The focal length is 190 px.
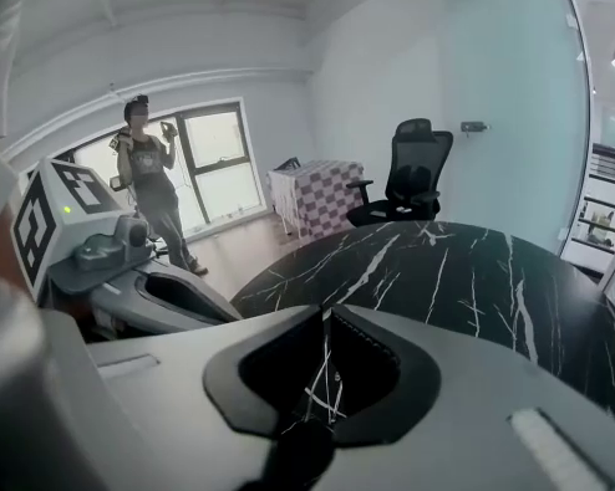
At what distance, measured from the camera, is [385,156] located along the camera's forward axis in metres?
1.767

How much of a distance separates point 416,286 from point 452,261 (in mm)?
121

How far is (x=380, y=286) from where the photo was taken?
35.6cm

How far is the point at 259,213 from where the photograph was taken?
3.107m

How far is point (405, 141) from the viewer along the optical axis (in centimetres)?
120.0

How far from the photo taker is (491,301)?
0.781ft

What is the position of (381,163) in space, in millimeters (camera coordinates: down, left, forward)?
(-918, -832, 1854)

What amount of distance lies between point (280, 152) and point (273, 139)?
0.235 meters

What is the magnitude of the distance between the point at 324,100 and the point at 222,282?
2.722 m

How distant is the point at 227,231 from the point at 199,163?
1.156 metres

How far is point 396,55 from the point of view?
105.2 centimetres

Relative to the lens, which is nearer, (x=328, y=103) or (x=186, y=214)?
(x=328, y=103)

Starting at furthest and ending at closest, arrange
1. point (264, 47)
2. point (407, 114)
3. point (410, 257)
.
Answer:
point (264, 47) > point (407, 114) > point (410, 257)

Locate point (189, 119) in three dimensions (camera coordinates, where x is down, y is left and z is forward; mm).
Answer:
(-1790, 1844, 2209)

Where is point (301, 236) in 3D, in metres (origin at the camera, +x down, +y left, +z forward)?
(-0.069, 0.046, 1.508)

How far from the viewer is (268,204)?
312.8 centimetres

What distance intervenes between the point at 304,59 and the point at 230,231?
2903mm

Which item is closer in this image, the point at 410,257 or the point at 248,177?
the point at 410,257

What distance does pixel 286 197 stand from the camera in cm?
157.5

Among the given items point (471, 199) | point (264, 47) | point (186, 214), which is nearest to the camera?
point (471, 199)

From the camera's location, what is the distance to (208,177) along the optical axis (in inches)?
106.18

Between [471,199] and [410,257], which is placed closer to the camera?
[410,257]

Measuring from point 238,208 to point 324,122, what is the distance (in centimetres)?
200.4
